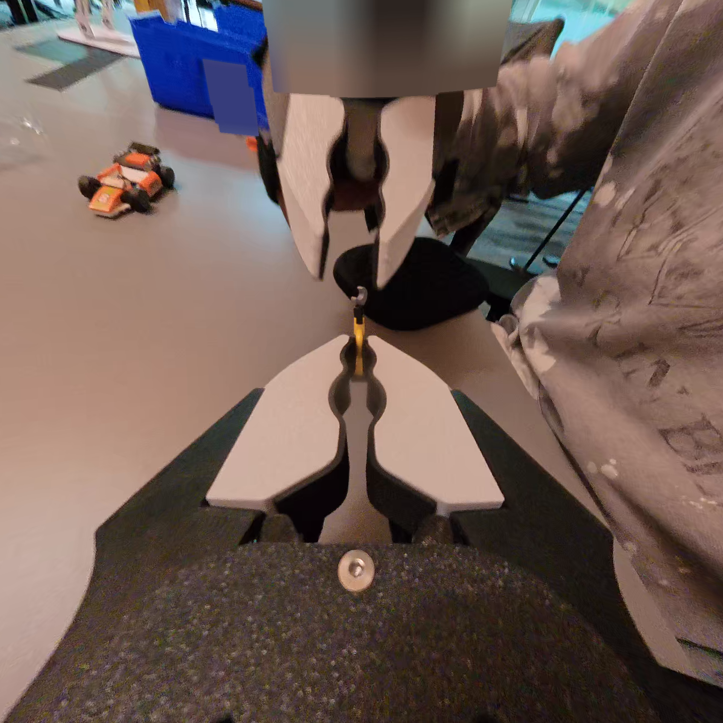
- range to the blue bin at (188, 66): 0.51 meters.
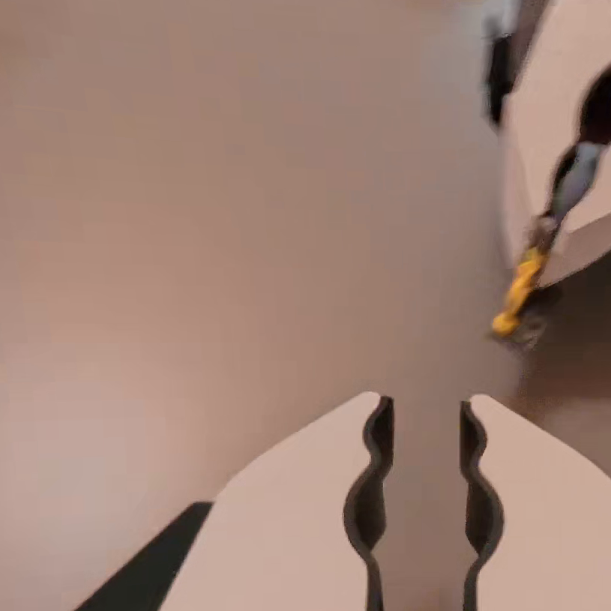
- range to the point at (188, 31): 0.35 meters.
